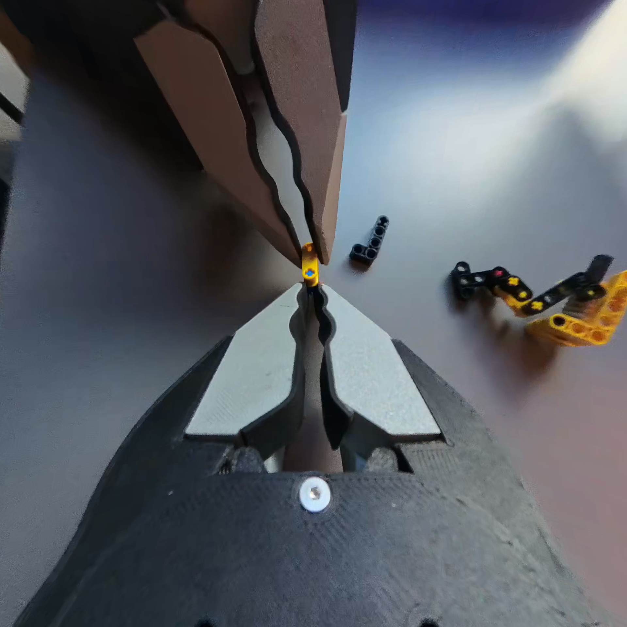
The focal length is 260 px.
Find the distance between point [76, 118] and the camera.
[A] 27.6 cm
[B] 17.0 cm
[B]
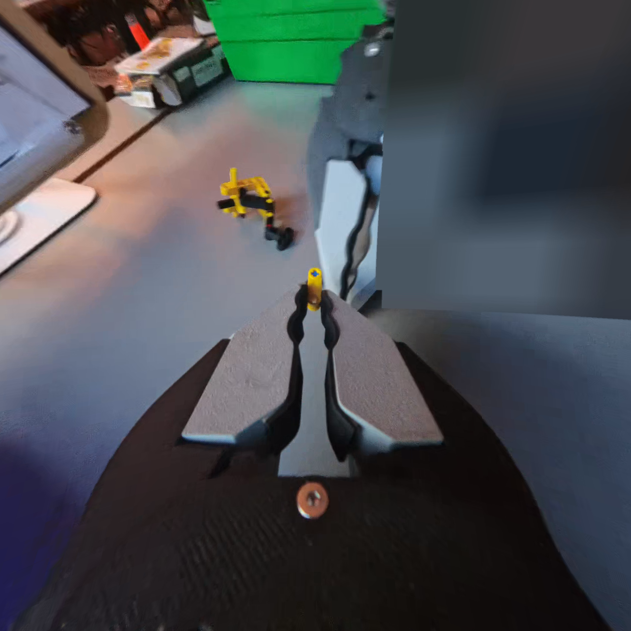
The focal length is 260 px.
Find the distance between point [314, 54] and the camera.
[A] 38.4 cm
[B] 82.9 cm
[A]
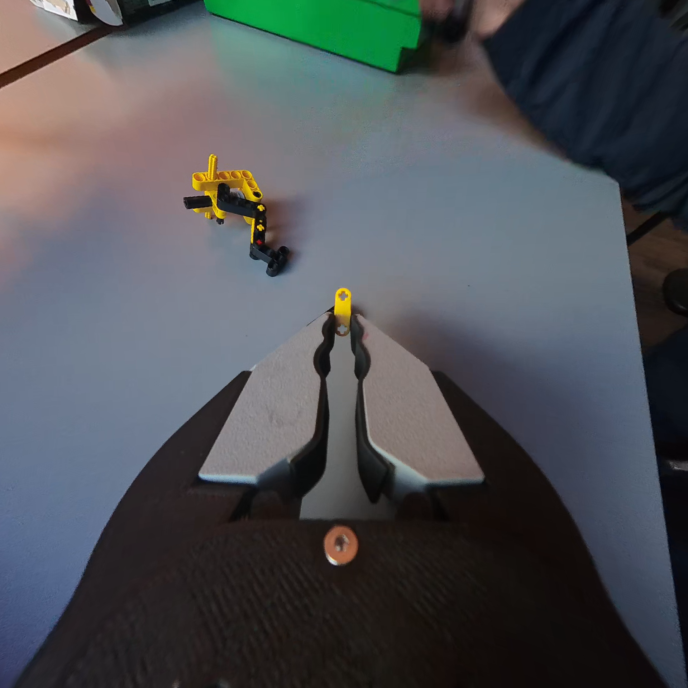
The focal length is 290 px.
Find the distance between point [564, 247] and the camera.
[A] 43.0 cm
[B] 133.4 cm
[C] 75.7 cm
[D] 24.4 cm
[D]
